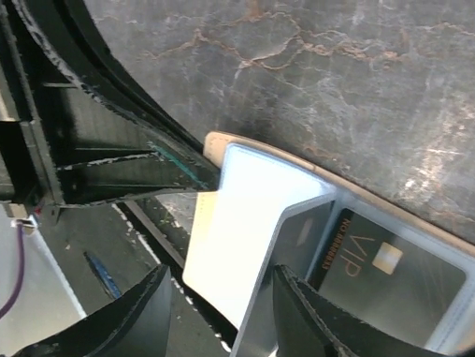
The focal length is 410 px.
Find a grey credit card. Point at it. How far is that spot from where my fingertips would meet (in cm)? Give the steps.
Where the fingertips would meet: pixel (222, 273), depth ≈ 14.9 cm
Grey credit card: pixel (377, 275), depth ≈ 16.5 cm
Forward = object depth - fingertip depth = 16.5 - 14.9 = 1.6 cm
Right of the fingertips ≈ 6.3 cm
Down from the fingertips ≈ 0.3 cm
Straight-line distance = √(forward² + right² + down²) = √(1.6² + 6.3² + 0.3²) = 6.5 cm
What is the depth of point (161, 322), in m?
0.119
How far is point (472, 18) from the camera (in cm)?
14.4
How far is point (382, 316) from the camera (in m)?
0.164
